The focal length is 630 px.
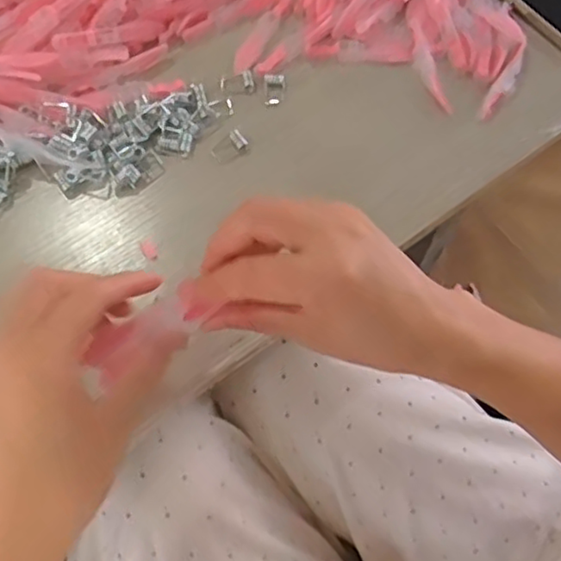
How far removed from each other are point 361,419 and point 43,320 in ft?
0.726

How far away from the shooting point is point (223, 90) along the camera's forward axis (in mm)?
419

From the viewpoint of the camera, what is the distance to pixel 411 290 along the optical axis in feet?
0.934

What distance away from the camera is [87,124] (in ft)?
1.310

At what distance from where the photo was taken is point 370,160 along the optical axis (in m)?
0.403

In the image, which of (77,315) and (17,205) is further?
(17,205)

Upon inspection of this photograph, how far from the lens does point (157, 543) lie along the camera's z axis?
371 mm

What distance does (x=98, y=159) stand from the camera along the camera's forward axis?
0.395 m

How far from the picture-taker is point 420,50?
0.422 metres

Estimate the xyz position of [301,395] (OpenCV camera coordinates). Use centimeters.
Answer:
(1.3, 7.0, 40.9)

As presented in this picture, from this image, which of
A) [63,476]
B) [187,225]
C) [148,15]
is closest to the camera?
[63,476]

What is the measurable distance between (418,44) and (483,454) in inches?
11.17

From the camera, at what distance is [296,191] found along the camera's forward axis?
0.399 metres

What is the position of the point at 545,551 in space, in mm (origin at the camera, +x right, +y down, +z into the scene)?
(174, 174, 429)

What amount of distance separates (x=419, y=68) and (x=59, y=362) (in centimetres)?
30.5

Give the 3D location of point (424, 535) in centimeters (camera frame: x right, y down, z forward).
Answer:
(9.4, 16.3, 42.7)

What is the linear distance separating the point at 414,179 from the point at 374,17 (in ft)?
0.406

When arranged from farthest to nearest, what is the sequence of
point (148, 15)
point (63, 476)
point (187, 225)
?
point (148, 15)
point (187, 225)
point (63, 476)

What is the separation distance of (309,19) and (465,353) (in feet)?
0.882

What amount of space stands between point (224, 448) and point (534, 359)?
0.193m

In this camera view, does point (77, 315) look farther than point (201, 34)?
No

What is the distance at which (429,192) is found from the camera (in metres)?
0.399

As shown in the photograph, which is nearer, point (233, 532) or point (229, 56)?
point (233, 532)
